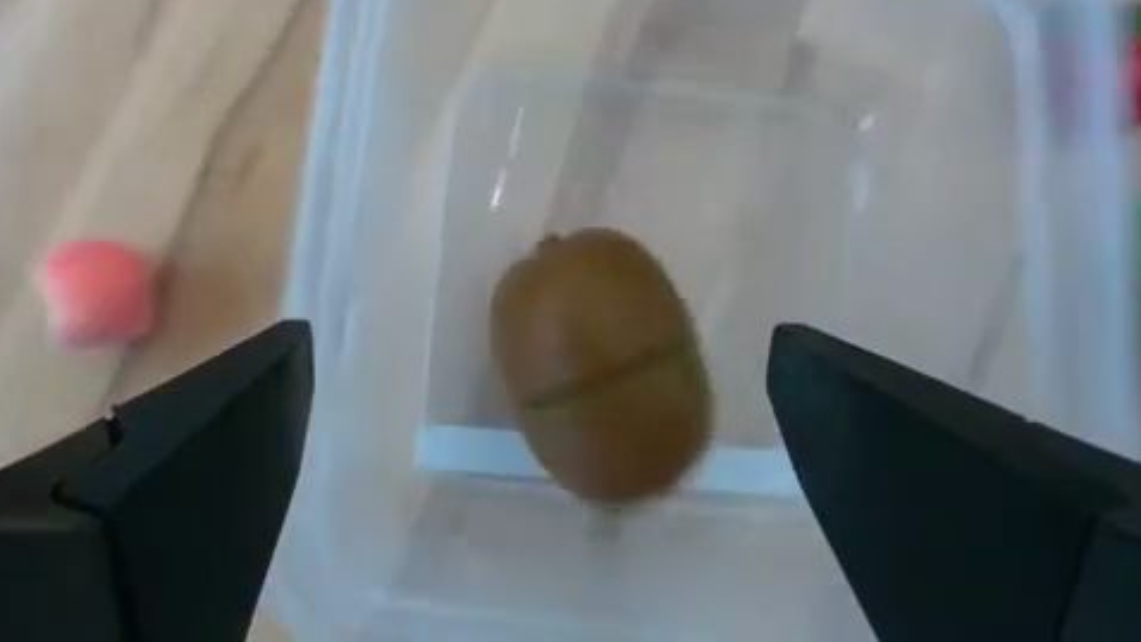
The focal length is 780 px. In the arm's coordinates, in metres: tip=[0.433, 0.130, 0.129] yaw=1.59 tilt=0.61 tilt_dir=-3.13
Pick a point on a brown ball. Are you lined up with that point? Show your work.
Brown ball: pixel (600, 363)
Where the gripper would land if it went straight down: (518, 382)
Gap right in the picture: about 0.018 m
Gap up in the picture: about 0.004 m
Picture right, in the arm's axes = (cos(yaw), sin(yaw)) = (cos(1.59), sin(1.59)) = (-0.019, 1.000)
Picture up, in the arm's axes = (-sin(yaw), cos(yaw)) = (-1.000, -0.019)
Move = gap right * picture right + gap up * picture up = 0.018 * (-0.019, 1.000) + 0.004 * (-1.000, -0.019) = (-0.004, 0.018) m
Target = tip + move = (0.433, 0.130) + (-0.004, 0.018) = (0.429, 0.148) m
Distance to move = sqrt((-0.004)^2 + 0.018^2) = 0.018 m
Lined up (within 0.02 m)? 0.018 < 0.02, so yes
